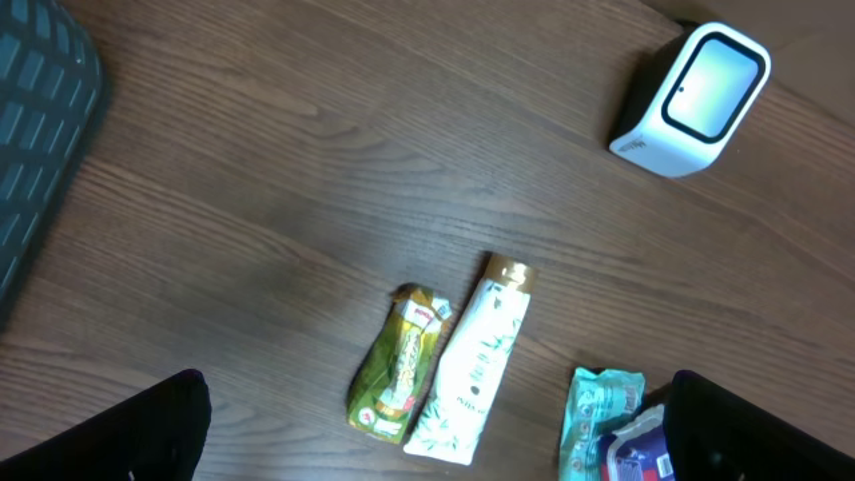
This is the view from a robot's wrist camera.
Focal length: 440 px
Operator: Can I get the width of the green packet @ (x=390, y=376)? In inches, please.
Robot: About 2.2 inches
Operator: What's the end-to-end length of the green packet @ (x=390, y=376)? In inches, please.
Robot: About 5.4 inches
Operator: Which sits in front relative to the camera, the green packet @ (x=390, y=376) or the grey basket?
Robot: The grey basket
